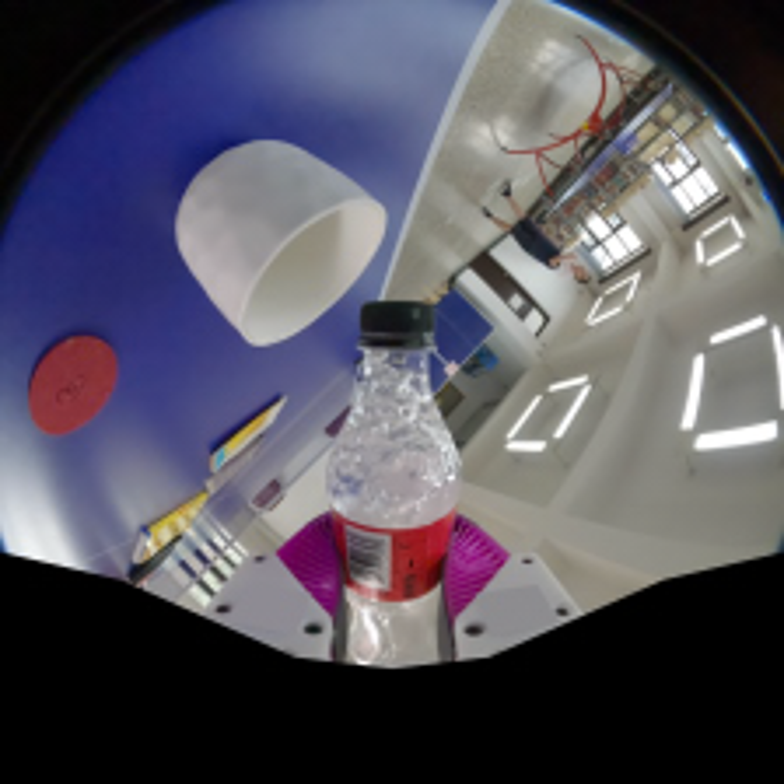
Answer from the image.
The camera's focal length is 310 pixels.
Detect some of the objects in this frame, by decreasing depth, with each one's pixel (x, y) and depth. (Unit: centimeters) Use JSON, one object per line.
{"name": "yellow box", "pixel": [264, 421], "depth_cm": 64.5}
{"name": "yellow box", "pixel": [169, 526], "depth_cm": 52.7}
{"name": "white cup", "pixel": [274, 236], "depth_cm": 10.3}

